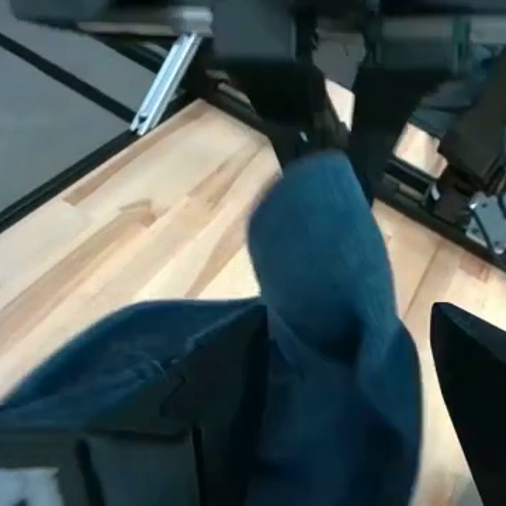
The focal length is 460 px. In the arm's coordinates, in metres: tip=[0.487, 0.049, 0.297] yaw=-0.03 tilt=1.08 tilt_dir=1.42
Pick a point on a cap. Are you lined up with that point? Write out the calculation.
Cap: at (325, 281)
Spot straight below the gripper: below the picture
Gap right in the picture ≈ -0.013 m
Gap up in the picture ≈ -0.004 m
Picture right, in the arm's axes = (cos(yaw), sin(yaw)) = (cos(-0.03), sin(-0.03)) = (1.000, -0.030)
Picture up, in the arm's axes = (-sin(yaw), cos(yaw)) = (0.030, 1.000)
Move = gap right · picture right + gap up · picture up = -0.013 · (1.000, -0.030) + (-0.004) · (0.030, 1.000) = (-0.013, -0.004) m
Target = tip + move = (0.487, 0.049) + (-0.013, -0.004) = (0.474, 0.045) m
Distance to move = √((-0.013)² + (-0.004)²) = 0.014 m
Lined up (within 0.02 m)? 0.014 < 0.02, so yes
